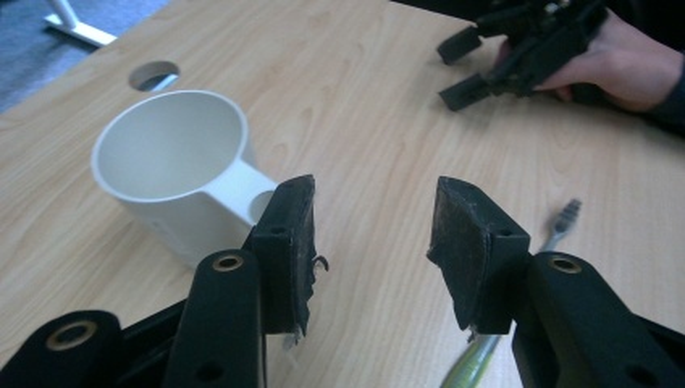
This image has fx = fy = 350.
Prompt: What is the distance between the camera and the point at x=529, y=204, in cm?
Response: 27.4 cm from the camera.

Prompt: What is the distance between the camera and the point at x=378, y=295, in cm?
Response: 23.1 cm from the camera.

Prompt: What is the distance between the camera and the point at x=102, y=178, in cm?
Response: 16.4 cm from the camera.

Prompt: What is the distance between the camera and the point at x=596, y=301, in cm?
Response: 6.0 cm from the camera.

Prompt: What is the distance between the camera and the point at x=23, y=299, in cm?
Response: 22.6 cm from the camera.

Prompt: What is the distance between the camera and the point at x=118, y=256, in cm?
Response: 24.5 cm from the camera.

